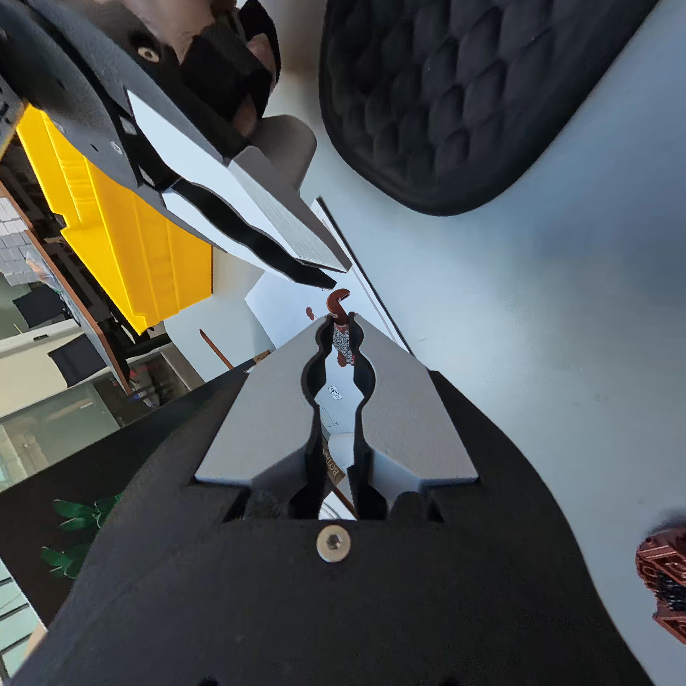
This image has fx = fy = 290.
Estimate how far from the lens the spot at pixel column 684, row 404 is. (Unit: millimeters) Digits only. 129
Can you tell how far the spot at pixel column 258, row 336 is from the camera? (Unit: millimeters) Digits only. 371
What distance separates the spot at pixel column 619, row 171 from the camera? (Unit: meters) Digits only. 0.113
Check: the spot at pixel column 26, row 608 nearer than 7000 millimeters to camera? Yes.
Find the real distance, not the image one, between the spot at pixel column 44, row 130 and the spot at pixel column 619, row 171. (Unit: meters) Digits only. 0.510
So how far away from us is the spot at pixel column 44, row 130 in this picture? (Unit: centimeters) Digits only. 31.7
